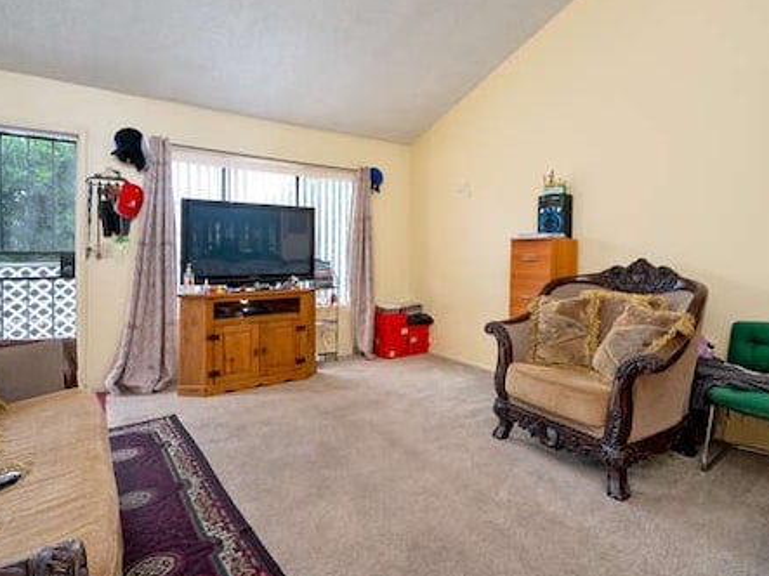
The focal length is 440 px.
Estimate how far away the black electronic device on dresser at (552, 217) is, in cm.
362.5
